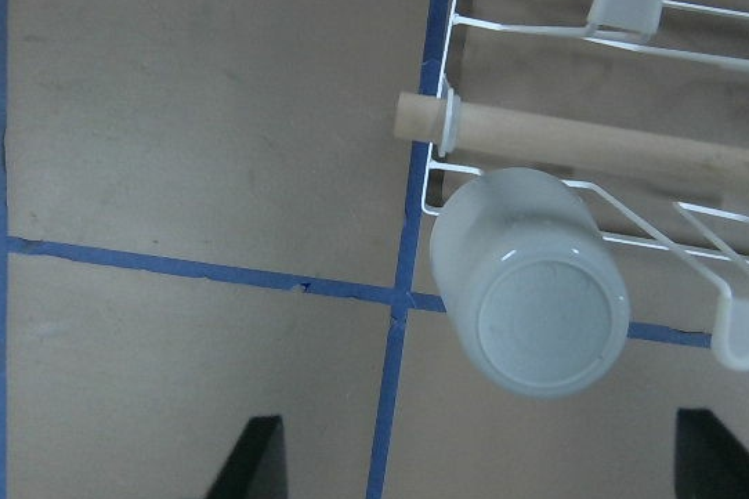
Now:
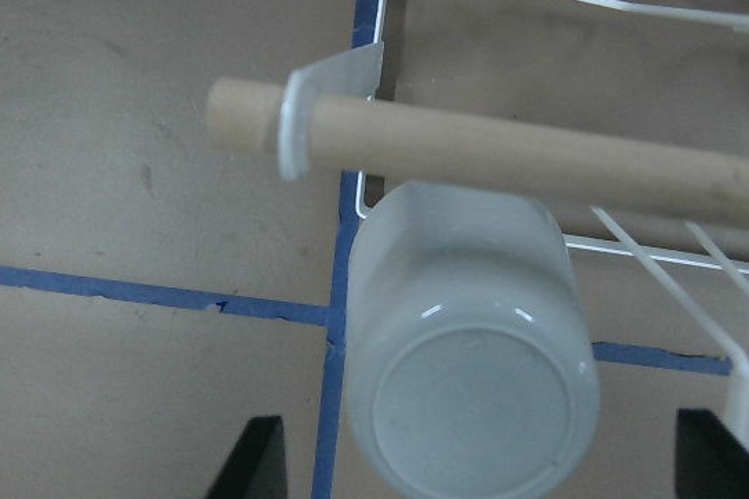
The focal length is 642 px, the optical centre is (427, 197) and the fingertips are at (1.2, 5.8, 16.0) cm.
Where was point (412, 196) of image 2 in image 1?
[488, 184]
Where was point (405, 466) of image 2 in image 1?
[498, 359]
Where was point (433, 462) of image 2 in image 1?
[517, 356]
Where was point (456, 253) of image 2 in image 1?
[529, 216]
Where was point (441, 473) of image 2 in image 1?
[522, 364]
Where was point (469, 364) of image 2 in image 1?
[544, 286]
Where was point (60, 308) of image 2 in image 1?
[170, 287]
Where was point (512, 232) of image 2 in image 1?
[562, 206]
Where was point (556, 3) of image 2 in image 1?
[586, 45]
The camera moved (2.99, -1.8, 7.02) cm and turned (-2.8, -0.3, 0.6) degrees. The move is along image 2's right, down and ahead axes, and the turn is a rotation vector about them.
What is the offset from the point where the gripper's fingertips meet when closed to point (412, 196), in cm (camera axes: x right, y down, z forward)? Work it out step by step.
Match in image 1: (488, 184)
Lens distortion: small
Corrected for the turn = (488, 184) rotated by (2.8, 0.3, -0.6) degrees = (491, 152)
Disparity in x = 491 − 412 = 79 px
Pixels from centre = 491 − 427 = 64 px
Depth = (focal length × move right − pixels from centre × move ahead) / disparity = (642 × 2.99 − 64 × 7.02) / 79 = (1919.58 − 449.28) / 79 = 1470.3 / 79 = 18.6 cm
Right of the camera = (x − centre x) × depth / focal length = (412 − 427) × 18.6 / 642 = -0.4 cm
Down from the camera = (y − centre y) × depth / focal length = (196 − 197) × 18.6 / 642 = 0.0 cm
Offset = (right, down, depth) − fingertips = (-0.4, 0.0, 18.6) − (1.2, 5.8, 16.0) = (-1.6, -5.8, 2.6) cm
If I closed now, would that point be between the fingertips? no
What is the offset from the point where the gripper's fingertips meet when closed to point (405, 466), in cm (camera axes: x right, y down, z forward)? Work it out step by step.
Match in image 1: (498, 359)
Lens distortion: small
Corrected for the turn = (498, 359) rotated by (2.8, 0.3, -0.6) degrees = (502, 325)
Disparity in y = 325 − 466 = -141 px
Pixels from centre = 325 − 197 = 128 px
Depth = (focal length × move down − pixels from centre × move ahead) / disparity = (642 × (-1.8) − 128 × 7.02) / (-141) = (-1155.6 − 898.56) / (-141) = -2054.16 / (-141) = 14.6 cm
Right of the camera = (x − centre x) × depth / focal length = (405 − 427) × 14.6 / 642 = -0.5 cm
Down from the camera = (y − centre y) × depth / focal length = (466 − 197) × 14.6 / 642 = 6.1 cm
Offset = (right, down, depth) − fingertips = (-0.5, 6.1, 14.6) − (1.2, 5.8, 16.0) = (-1.7, 0.3, -1.4) cm
If I closed now, would that point be between the fingertips? yes
